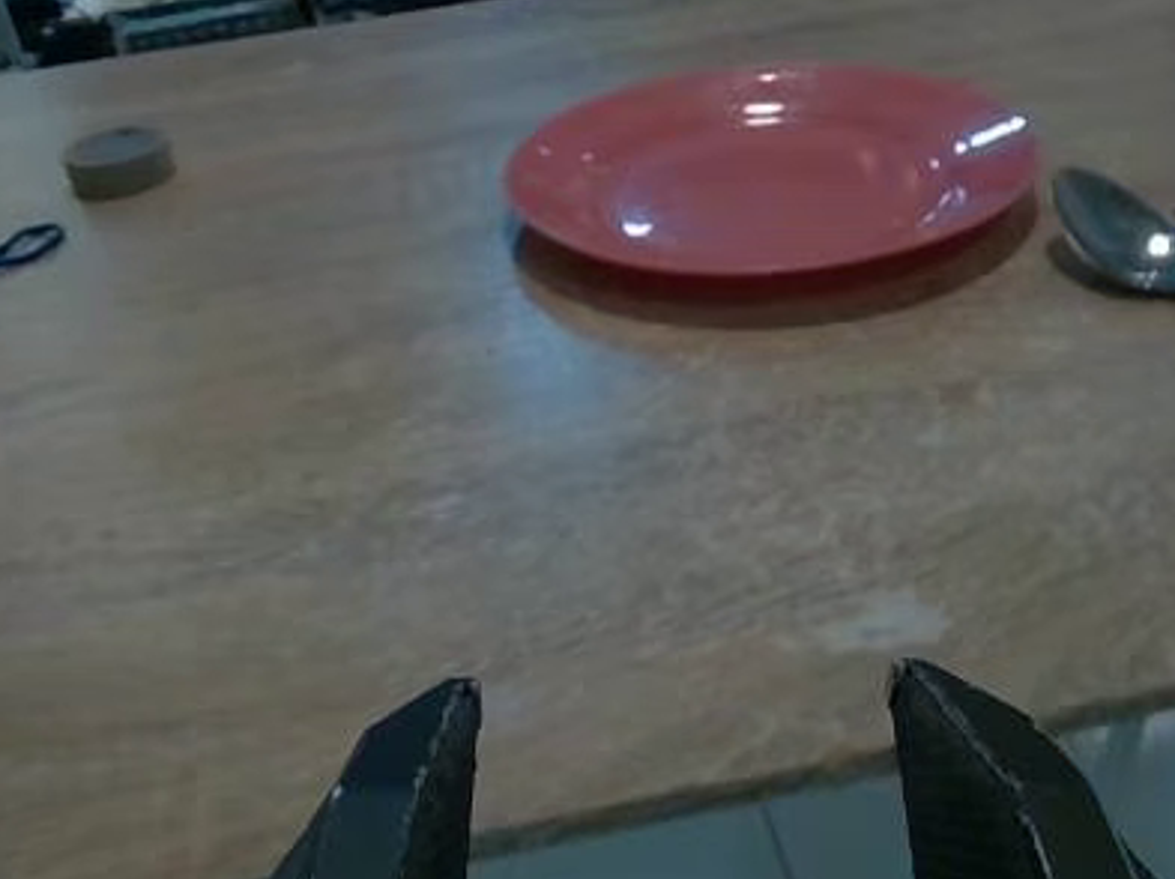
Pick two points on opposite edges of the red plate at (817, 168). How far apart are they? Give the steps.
True size: about 19.7 cm
Endpoints: (509, 188), (1035, 155)
Apparent size = sqrt((1035 - 509)^2 + (188 - 155)^2) = 527 px
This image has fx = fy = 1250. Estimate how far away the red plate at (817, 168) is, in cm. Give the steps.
Distance = focal length * true size / apparent size = 1250 * 19.7 / 527 = 46.7 cm
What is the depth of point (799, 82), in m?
0.527
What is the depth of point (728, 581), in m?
0.305
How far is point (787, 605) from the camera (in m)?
0.296
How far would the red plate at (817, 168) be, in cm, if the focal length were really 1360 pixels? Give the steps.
Distance = focal length * true size / apparent size = 1360 * 19.7 / 527 = 50.8 cm
